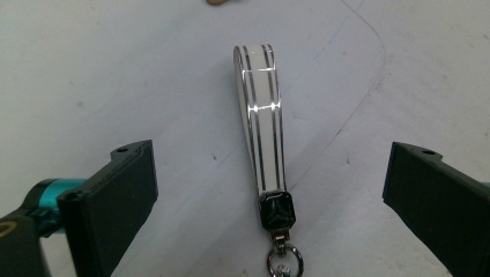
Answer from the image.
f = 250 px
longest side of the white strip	2.7 inches
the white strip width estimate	0.7 inches
